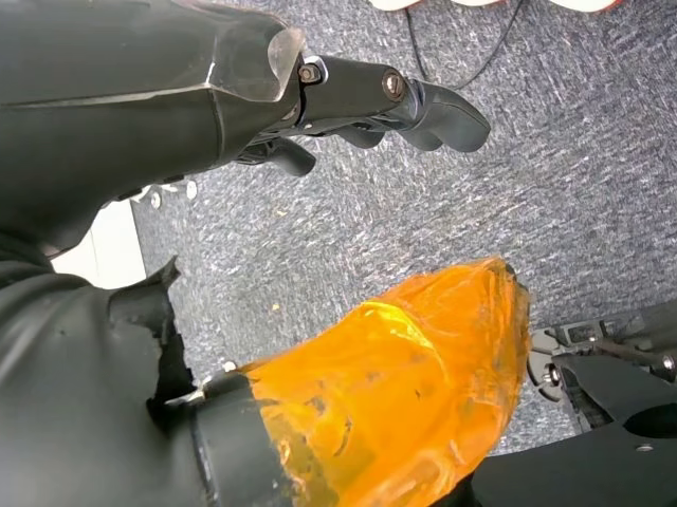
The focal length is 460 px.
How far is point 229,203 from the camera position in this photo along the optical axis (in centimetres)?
114.2

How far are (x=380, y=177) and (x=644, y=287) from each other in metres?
0.439

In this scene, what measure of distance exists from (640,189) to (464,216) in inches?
9.32

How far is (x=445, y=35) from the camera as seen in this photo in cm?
68.4

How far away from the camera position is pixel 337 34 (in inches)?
33.08

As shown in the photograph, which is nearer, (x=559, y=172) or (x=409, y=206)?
(x=559, y=172)

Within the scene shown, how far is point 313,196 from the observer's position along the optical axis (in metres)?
0.924

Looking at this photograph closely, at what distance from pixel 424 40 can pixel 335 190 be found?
0.308 m

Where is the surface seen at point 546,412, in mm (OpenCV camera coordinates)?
(290, 222, 618)

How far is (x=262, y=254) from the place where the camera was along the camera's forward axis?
1.059 m

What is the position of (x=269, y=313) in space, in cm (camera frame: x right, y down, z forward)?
(-15.7, 13.7, 106.0)

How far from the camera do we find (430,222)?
2.400ft

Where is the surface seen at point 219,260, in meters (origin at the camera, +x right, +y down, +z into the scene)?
(-0.303, 0.017, 1.194)

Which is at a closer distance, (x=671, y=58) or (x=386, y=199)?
(x=671, y=58)

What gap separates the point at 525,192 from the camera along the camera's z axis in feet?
2.022

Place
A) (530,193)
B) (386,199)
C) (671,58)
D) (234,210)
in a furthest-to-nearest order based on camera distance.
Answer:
1. (234,210)
2. (386,199)
3. (530,193)
4. (671,58)

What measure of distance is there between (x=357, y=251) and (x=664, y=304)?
19.41 inches

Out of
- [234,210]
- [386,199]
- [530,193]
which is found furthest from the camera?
[234,210]

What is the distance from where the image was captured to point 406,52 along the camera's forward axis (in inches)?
29.00

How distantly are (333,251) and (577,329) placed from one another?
46.6 cm

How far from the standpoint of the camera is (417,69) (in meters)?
0.726

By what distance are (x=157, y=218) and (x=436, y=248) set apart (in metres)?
1.006

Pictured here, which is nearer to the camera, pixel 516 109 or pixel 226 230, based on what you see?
pixel 516 109
